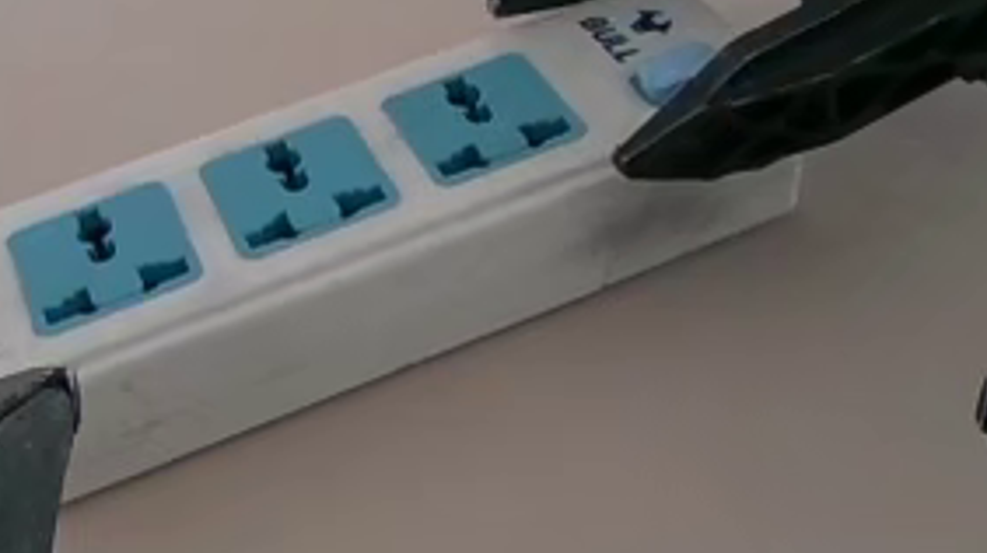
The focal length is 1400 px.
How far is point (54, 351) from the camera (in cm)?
24.7
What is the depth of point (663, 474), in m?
0.252
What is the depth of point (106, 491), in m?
0.265
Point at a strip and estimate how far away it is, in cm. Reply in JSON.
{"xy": [362, 225], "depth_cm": 25.9}
